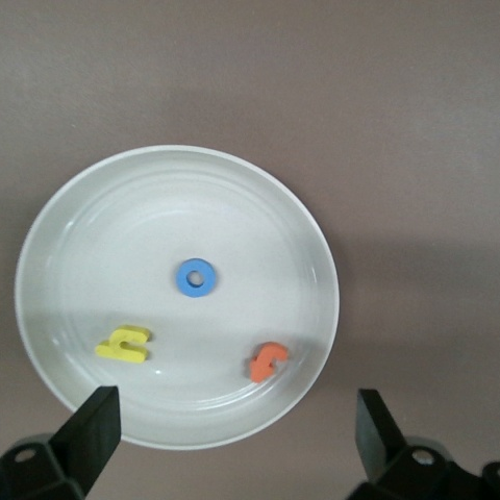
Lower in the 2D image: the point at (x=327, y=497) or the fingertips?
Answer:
The point at (x=327, y=497).
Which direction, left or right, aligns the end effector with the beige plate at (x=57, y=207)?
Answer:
Left.
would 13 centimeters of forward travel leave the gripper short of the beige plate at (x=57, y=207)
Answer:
No.
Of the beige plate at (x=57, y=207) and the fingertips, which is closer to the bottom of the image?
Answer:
The fingertips.
